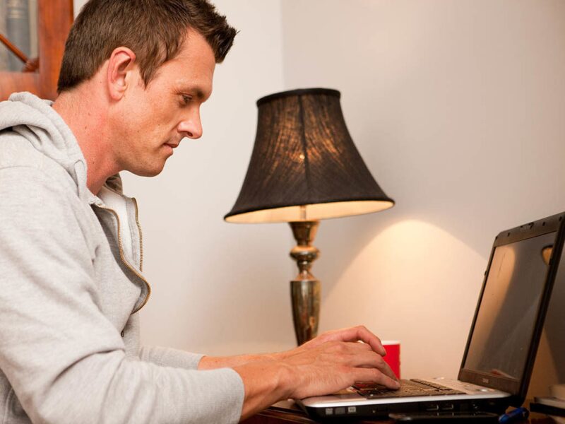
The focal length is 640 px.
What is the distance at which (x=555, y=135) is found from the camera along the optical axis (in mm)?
1300

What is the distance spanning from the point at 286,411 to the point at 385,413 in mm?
189

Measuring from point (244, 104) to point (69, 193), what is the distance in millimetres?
1379

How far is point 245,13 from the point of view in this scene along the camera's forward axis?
2.23 metres

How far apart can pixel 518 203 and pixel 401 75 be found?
533 millimetres

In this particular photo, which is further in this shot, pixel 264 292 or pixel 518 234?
pixel 264 292

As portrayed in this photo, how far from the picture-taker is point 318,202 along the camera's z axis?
141 centimetres

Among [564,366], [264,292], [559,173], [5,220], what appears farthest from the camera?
[264,292]

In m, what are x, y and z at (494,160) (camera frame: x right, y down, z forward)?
(0.47, -0.12, 1.43)

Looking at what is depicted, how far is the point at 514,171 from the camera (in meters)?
1.38

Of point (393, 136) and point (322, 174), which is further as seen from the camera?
point (393, 136)

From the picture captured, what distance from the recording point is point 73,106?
1.08 metres

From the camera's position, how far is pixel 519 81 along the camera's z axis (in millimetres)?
1383

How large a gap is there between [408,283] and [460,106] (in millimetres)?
472

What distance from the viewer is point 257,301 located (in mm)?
2158

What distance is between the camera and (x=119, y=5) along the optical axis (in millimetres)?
1096

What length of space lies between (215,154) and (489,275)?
3.71 feet

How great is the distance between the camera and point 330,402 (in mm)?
839

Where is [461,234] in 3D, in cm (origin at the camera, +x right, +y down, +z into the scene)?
(42, 5, 152)

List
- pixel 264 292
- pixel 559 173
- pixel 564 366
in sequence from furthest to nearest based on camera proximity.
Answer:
pixel 264 292 → pixel 559 173 → pixel 564 366

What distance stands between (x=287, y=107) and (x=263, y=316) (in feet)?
2.85

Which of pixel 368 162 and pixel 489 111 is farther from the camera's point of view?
pixel 368 162

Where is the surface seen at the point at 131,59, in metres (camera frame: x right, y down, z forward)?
(-0.25, -0.25, 1.05)
